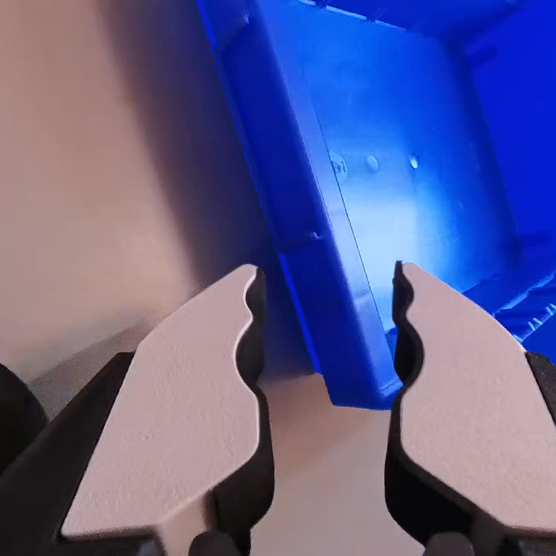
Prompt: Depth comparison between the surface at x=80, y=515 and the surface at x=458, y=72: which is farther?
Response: The surface at x=458, y=72

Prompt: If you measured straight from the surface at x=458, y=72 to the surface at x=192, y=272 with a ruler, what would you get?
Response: 11.5 inches

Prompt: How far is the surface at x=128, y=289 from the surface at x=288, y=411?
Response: 3.2 inches

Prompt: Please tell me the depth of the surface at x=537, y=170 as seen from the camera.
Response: 13.8 inches

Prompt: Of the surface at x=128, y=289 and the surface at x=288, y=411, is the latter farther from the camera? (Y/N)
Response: Y

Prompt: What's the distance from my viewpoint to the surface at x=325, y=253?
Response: 6.0 inches

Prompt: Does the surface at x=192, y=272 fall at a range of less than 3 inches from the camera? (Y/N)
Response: N

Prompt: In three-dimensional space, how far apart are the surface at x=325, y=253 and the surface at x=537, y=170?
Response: 11.3 inches

